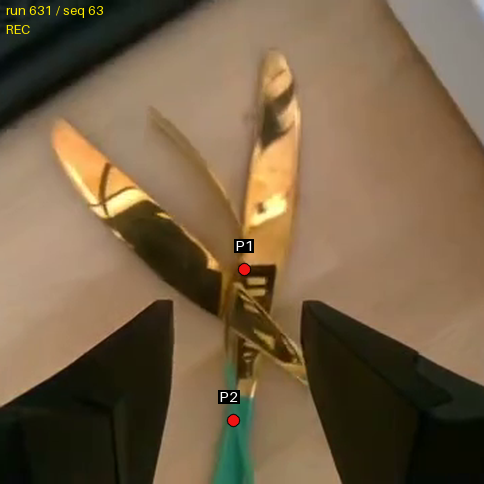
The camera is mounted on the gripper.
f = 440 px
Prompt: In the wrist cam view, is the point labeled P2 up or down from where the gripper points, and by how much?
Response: Down 0.063 metres.

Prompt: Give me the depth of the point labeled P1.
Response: 0.162 metres.

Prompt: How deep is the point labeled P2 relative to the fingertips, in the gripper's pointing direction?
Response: 0.035 metres.

